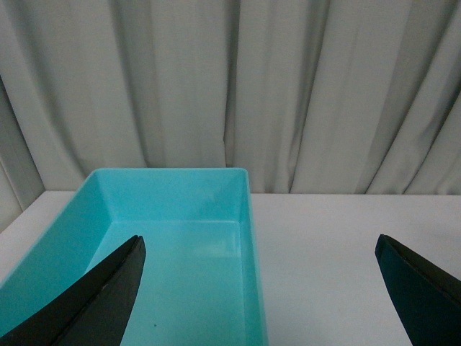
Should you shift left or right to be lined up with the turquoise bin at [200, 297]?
Left, that's it.

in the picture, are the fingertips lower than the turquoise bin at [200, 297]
No.

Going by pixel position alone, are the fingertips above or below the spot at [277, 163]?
In the camera image, the fingertips are below the spot at [277, 163].

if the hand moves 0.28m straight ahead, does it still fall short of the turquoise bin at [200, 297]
no

